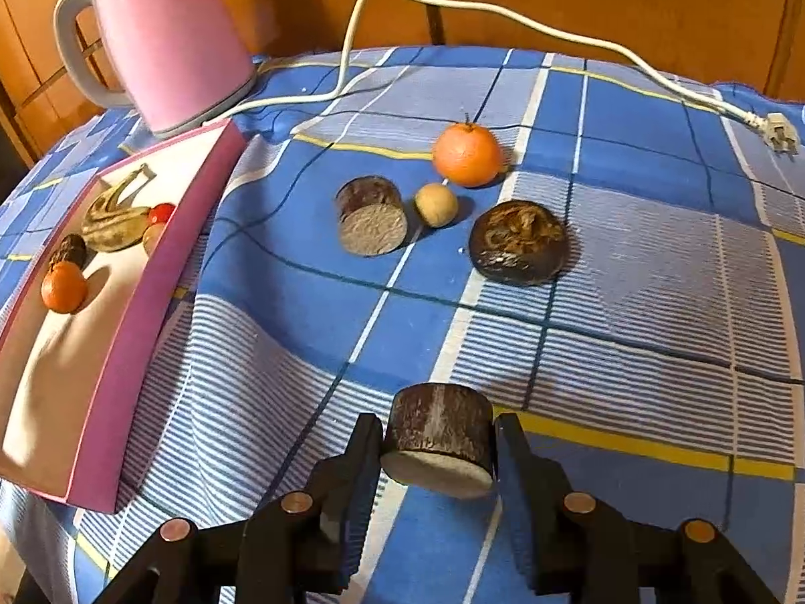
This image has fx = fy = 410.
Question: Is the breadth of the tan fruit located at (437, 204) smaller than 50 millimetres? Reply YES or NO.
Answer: YES

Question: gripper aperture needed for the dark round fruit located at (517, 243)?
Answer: about 47 millimetres

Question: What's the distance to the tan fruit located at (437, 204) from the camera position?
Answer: about 207 millimetres

